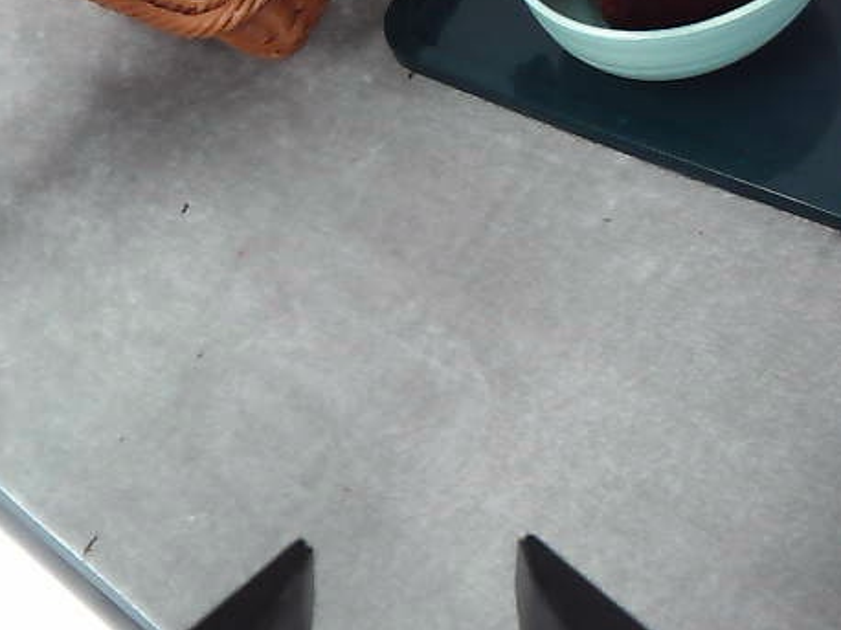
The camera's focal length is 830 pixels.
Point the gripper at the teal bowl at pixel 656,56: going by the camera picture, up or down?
up
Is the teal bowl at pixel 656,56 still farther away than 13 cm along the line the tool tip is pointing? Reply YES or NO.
YES
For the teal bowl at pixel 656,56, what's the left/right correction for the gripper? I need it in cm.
8 to the right
